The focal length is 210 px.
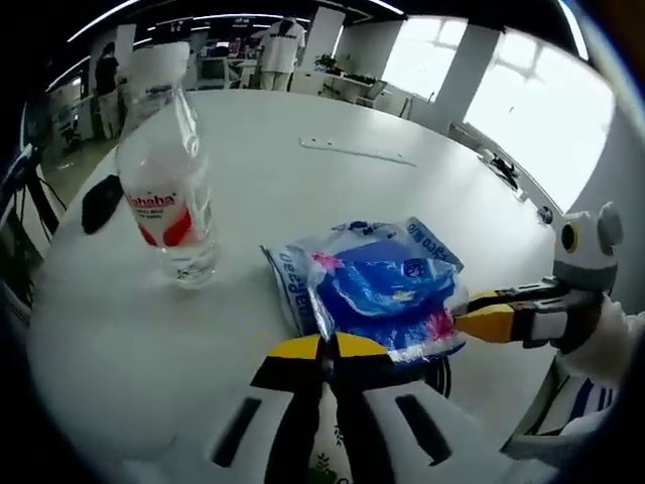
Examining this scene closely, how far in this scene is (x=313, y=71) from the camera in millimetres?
2299

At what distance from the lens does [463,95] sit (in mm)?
1967

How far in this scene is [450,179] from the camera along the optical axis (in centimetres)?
50.8

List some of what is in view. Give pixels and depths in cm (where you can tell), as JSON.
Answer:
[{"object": "black cable", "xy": [439, 375]}, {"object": "white table", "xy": [302, 192], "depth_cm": 28.2}, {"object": "blue plastic bag", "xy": [378, 292], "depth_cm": 15.2}, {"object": "paper cup", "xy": [323, 459]}, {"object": "water bottle", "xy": [166, 182]}, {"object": "long pale strip", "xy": [358, 151], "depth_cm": 42.8}]

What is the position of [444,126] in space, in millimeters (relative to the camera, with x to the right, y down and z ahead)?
(979, -956, 1407)

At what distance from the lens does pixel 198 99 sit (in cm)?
51.9

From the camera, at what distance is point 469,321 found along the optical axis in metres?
0.128

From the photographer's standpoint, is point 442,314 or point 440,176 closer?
point 442,314

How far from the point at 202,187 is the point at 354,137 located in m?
0.468

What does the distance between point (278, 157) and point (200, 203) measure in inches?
9.92

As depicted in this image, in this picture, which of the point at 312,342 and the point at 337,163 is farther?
the point at 337,163

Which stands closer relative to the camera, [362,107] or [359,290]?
[359,290]

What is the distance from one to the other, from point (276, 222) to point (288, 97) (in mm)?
704

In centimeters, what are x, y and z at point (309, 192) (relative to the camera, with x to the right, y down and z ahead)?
(-2.6, -6.6, 28.6)

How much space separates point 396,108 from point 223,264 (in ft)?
13.271

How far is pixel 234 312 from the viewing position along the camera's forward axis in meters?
0.155

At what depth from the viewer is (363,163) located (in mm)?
394

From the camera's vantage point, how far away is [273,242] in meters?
0.213
